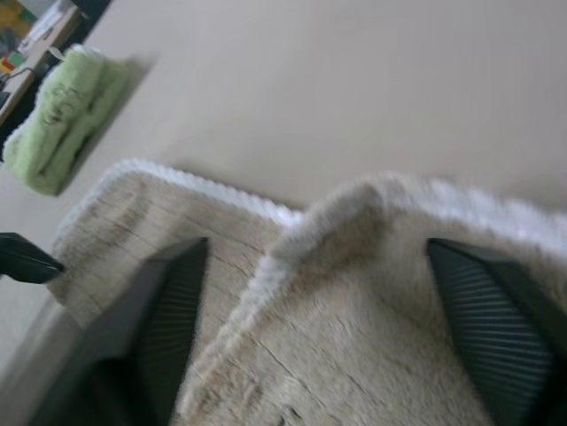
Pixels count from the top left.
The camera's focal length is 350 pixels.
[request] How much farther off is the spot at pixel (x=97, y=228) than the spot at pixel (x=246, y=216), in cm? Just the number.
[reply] 5.5
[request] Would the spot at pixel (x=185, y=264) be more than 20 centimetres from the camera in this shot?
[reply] no
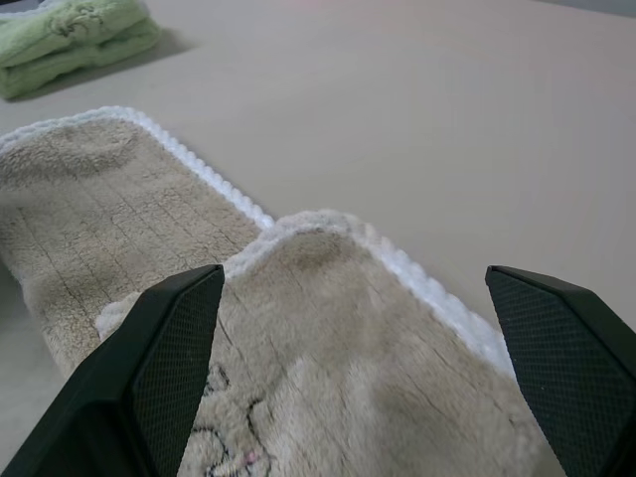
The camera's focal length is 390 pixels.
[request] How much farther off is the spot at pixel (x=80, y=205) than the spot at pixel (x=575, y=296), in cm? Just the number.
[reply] 14.3
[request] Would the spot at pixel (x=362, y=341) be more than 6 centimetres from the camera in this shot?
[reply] yes
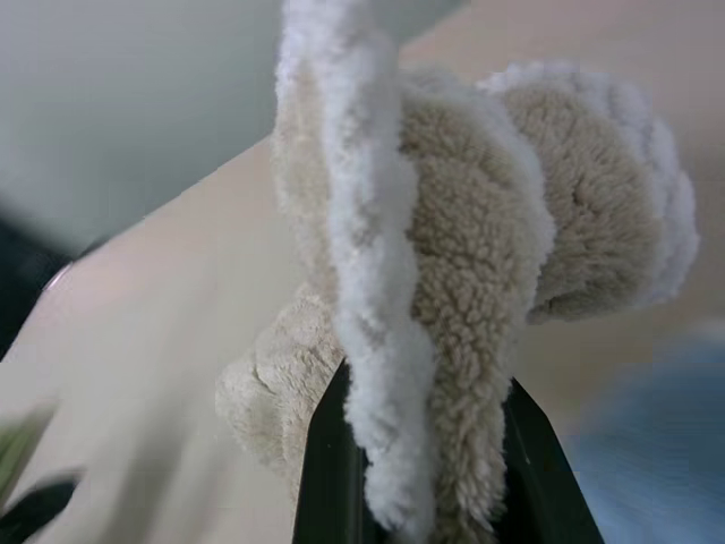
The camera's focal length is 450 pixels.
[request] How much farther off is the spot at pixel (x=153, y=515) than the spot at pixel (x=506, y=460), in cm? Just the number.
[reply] 22.8
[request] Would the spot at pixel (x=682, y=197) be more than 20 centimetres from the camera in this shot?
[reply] no
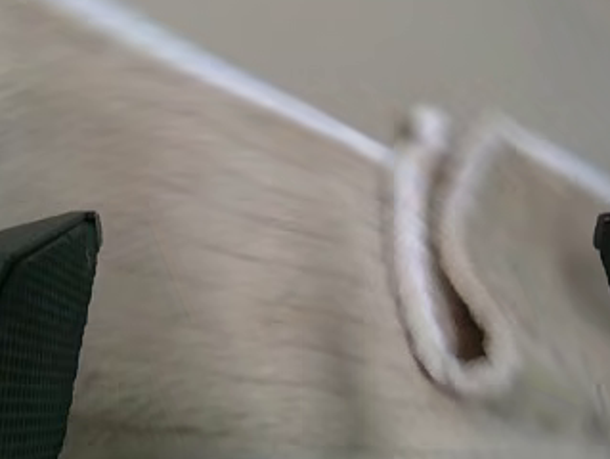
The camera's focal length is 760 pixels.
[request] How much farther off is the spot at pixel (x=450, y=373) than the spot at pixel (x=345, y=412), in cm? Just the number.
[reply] 3.7
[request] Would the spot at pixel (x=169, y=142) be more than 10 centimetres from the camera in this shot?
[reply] yes
